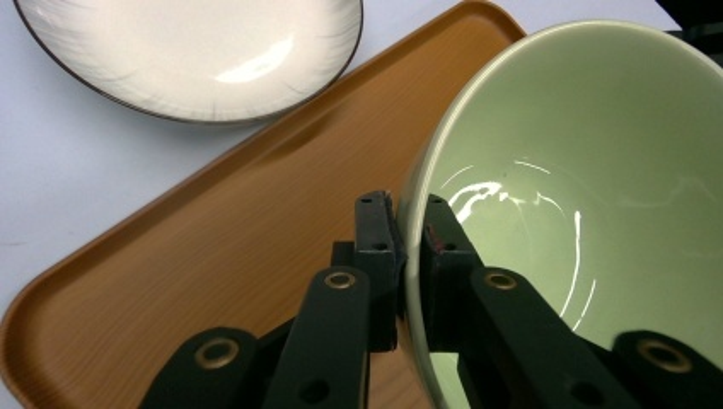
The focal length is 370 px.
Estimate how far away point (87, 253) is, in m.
0.173
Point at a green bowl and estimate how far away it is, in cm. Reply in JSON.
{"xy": [582, 195], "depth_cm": 17.2}
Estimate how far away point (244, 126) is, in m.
0.224
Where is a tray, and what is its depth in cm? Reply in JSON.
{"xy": [222, 247], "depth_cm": 19.9}
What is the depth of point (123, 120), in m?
0.204
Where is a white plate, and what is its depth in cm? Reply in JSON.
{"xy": [193, 51], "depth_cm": 22.1}
